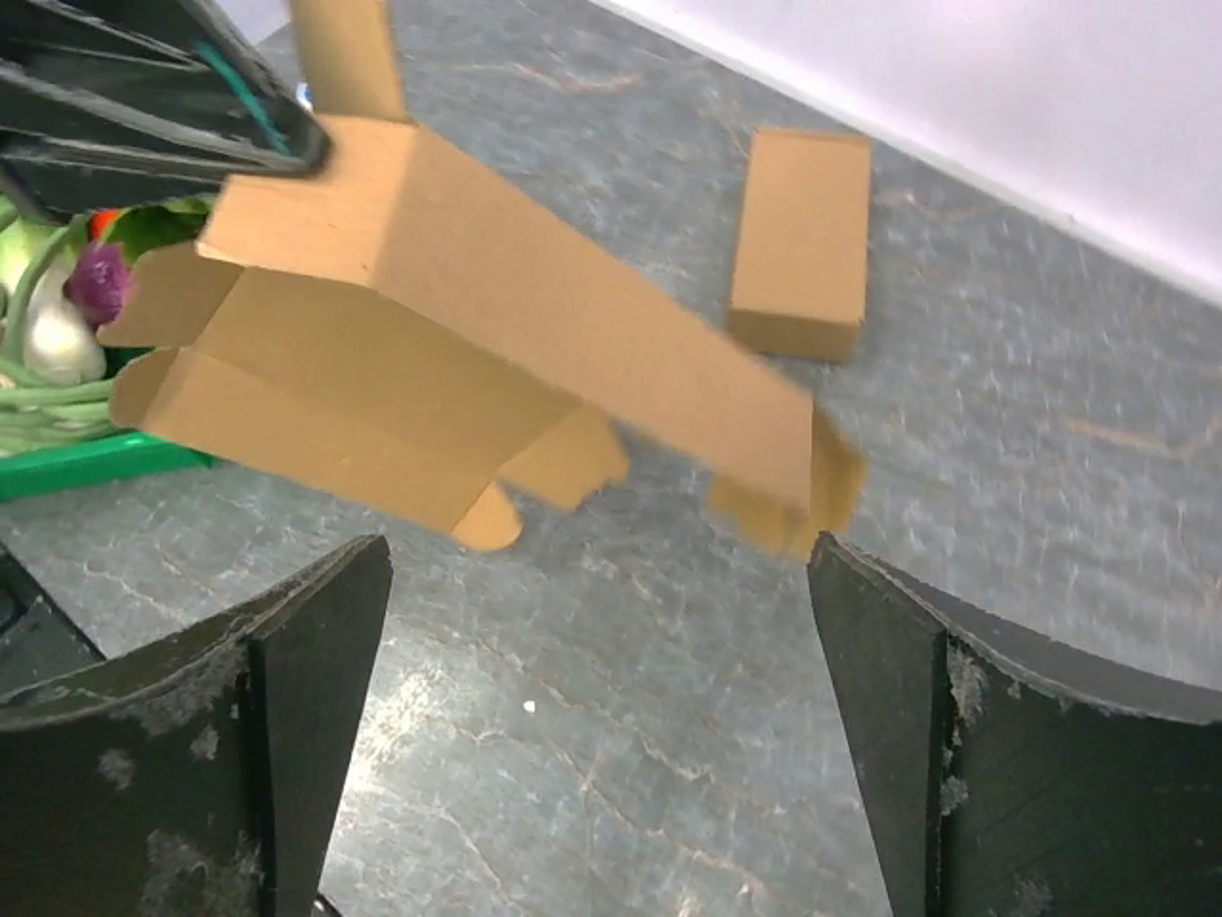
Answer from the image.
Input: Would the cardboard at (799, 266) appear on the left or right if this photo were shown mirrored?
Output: Left
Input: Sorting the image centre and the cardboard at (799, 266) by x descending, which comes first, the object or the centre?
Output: The object
